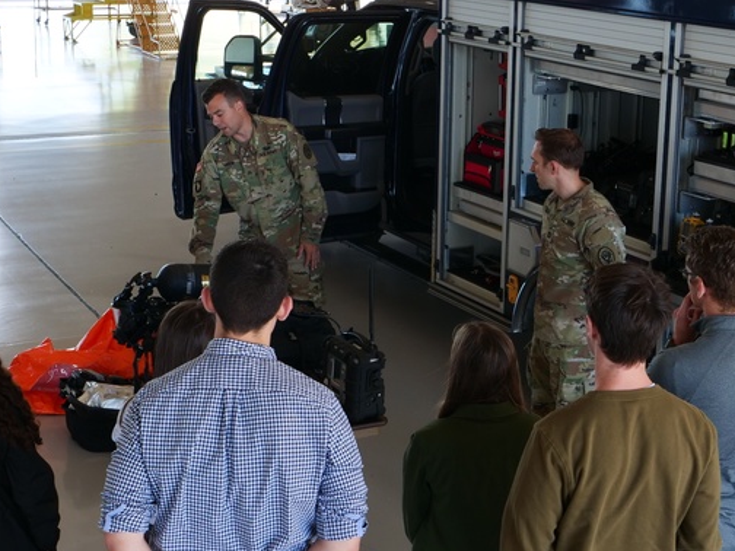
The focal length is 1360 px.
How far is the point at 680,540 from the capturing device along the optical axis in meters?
2.98

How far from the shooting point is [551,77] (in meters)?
6.66

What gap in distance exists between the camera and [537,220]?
21.5ft

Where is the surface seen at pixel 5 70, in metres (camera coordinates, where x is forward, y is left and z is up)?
(19.05, 5.04, 2.85)

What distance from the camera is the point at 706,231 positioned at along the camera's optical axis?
3.80m

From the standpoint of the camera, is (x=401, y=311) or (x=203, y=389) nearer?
(x=203, y=389)

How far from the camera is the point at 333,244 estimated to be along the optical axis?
1008 cm

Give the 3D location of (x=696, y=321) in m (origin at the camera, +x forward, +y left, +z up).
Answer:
(3.89, -0.94, -0.13)

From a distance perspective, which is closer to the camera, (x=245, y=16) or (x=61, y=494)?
(x=61, y=494)

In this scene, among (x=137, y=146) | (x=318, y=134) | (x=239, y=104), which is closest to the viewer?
(x=239, y=104)

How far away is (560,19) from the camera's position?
20.5 ft

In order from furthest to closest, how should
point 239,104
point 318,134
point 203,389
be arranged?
point 318,134, point 239,104, point 203,389

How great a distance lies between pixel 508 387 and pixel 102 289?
19.6ft

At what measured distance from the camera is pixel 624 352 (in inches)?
112

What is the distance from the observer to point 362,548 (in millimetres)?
5352

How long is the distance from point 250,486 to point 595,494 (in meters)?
0.72

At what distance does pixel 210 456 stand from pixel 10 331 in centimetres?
555

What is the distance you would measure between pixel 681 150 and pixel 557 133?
2.11 ft

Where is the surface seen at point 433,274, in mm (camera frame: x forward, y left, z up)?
(7576, -370, 4)

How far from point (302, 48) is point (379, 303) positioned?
5.50ft

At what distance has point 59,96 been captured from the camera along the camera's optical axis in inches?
668

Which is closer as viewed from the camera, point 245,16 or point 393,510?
point 393,510

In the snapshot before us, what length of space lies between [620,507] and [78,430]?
3.94 metres
